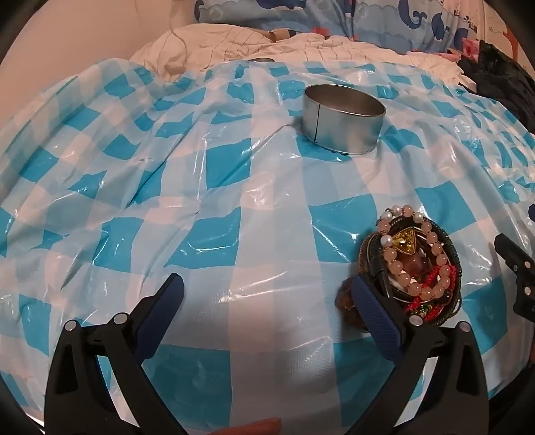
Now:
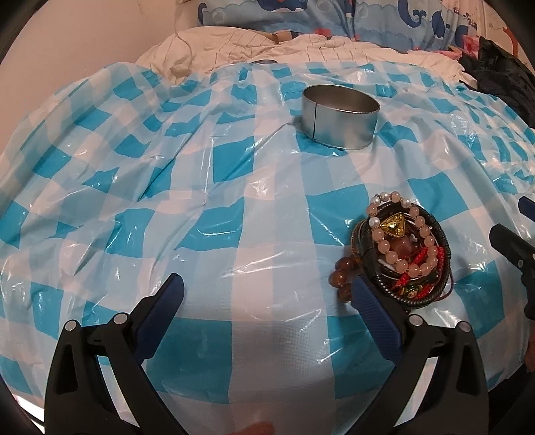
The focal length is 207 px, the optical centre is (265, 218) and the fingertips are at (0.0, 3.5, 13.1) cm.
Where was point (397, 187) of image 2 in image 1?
[405, 197]
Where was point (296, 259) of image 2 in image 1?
[300, 280]
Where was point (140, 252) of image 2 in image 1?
[128, 266]
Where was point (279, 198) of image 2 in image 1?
[279, 209]
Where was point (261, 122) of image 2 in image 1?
[258, 123]
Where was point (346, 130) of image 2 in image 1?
[349, 133]
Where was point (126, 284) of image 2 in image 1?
[114, 300]
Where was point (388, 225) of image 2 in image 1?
[399, 241]
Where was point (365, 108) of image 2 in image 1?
[370, 110]
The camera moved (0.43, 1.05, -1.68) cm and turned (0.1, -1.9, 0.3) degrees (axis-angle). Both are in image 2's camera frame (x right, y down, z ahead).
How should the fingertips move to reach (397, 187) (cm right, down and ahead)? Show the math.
Same point in image 1: (405, 197)
Lens distortion: too large to triangulate
Depth ≈ 16.9 cm
Right of the camera ≈ 12.7 cm
Down from the camera ≈ -3.0 cm
Offset = (right, down, depth) − fingertips = (12.7, -3.0, 16.9) − (0.0, 3.5, 13.1) = (12.7, -6.5, 3.8) cm
If I closed now, would that point be between the fingertips? no
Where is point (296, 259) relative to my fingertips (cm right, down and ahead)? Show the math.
Same point in image 1: (300, 280)
Lens distortion: small
Corrected for the turn = (300, 280) rotated by (-0.1, 1.9, -0.3) degrees = (307, 281)
Shift in y = 281 − 259 = 22 px
Pixels from centre = 281 − 218 = 63 px
Depth = (focal length × move down − pixels from centre × move ahead) / shift = (207 × 1.05 − 63 × (-1.68)) / 22 = (217.35 − (-105.84)) / 22 = 323.19 / 22 = 14.7 cm
Right of the camera = (x − centre x) × depth / focal length = (296 − 265) × 14.7 / 207 = 2.2 cm
Down from the camera = (y − centre y) × depth / focal length = (259 − 218) × 14.7 / 207 = 2.9 cm
Offset = (right, down, depth) − fingertips = (2.2, 2.9, 14.7) − (0.0, 3.5, 13.1) = (2.2, -0.6, 1.6) cm
If I closed now, would that point be between the fingertips? no
